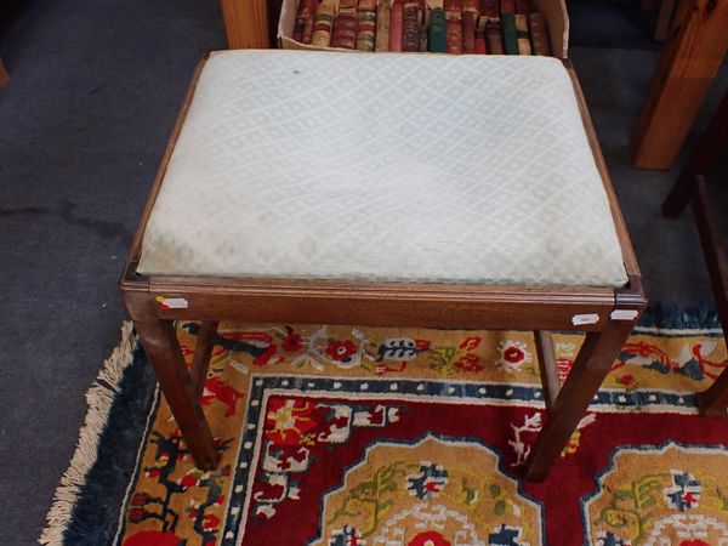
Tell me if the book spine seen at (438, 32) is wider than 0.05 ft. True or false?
true

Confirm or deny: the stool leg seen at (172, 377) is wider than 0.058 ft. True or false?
true

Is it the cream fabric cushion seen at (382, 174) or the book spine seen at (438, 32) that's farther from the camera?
the book spine

